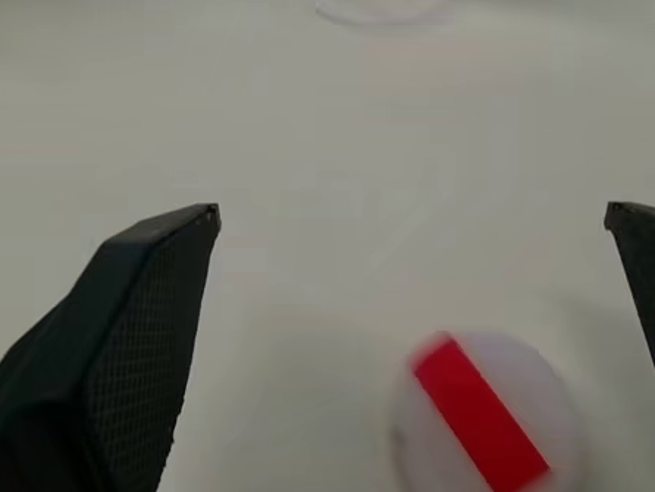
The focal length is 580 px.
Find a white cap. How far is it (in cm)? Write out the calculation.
Location: (483, 422)
Opposite edges: (392, 425), (580, 425)
Apparent span = 580 - 392 = 188 px
Actual span: about 3.8 cm
Distance from the camera = focal length * actual span / apparent span = 580 * 3.8 / 188 = 11.7 cm
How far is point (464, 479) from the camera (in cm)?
10.9
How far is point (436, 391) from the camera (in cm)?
11.6
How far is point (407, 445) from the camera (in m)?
0.115
